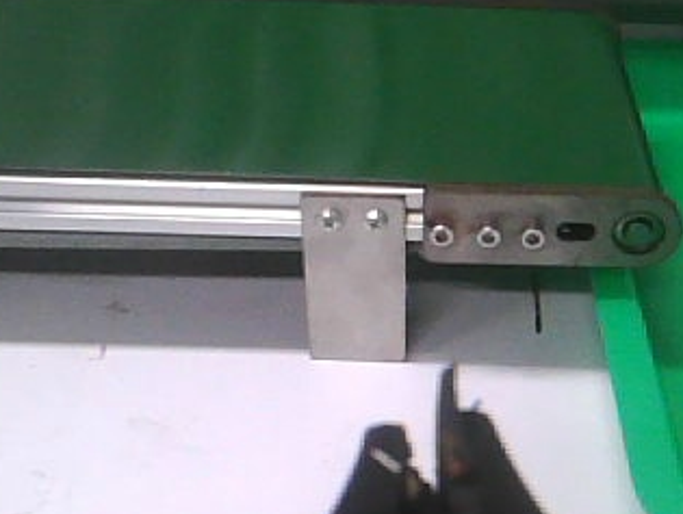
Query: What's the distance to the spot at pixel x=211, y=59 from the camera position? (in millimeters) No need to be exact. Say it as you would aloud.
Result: four hundred fifteen millimetres
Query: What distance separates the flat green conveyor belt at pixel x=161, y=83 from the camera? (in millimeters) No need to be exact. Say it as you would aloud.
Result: three hundred ninety-eight millimetres
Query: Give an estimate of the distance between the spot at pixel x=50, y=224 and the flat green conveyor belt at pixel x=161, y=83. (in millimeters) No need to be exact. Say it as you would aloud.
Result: seventy-five millimetres
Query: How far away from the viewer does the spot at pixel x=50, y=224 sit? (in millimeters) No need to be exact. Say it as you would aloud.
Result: three hundred fifty-four millimetres
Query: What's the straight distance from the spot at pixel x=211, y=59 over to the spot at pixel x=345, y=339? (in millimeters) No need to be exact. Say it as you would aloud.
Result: one hundred twenty-six millimetres
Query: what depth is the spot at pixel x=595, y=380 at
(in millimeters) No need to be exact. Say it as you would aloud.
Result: three hundred sixty-one millimetres
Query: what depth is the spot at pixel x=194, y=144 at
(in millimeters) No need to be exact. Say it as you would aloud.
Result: three hundred sixty-one millimetres
